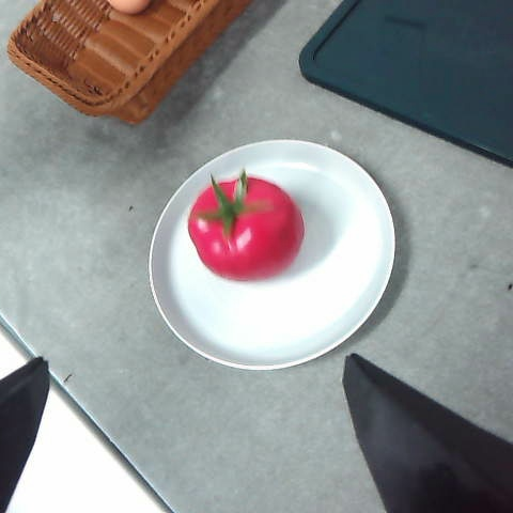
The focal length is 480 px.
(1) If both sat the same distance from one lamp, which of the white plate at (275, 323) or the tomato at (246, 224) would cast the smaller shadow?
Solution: The tomato
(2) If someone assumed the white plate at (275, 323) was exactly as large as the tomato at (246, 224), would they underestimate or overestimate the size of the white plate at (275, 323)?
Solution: Underestimate
